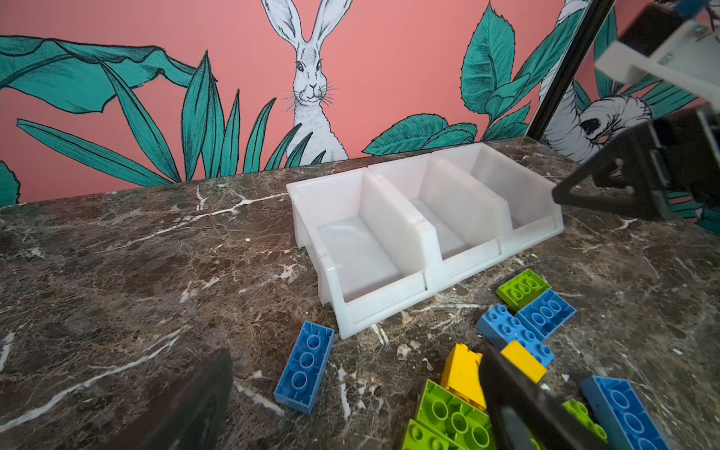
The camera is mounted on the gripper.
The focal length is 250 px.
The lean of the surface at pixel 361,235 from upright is 89°.
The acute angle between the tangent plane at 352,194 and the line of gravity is 1°.
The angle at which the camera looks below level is 42°.
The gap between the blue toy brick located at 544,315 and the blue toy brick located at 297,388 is 20.1 centimeters.
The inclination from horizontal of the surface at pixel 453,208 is 87°.
